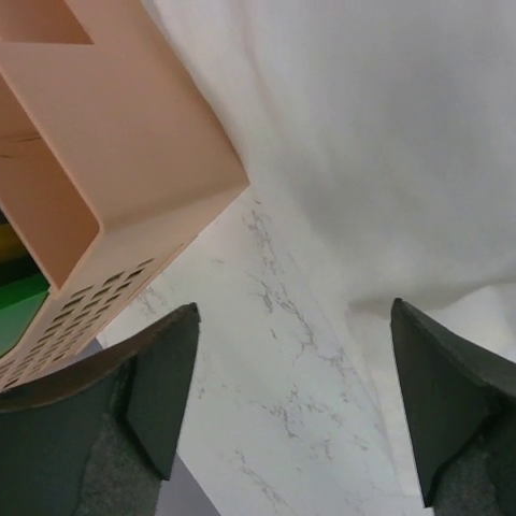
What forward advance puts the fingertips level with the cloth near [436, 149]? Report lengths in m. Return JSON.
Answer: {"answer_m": 0.056}
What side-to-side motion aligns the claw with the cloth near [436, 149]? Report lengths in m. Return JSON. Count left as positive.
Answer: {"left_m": -0.056}
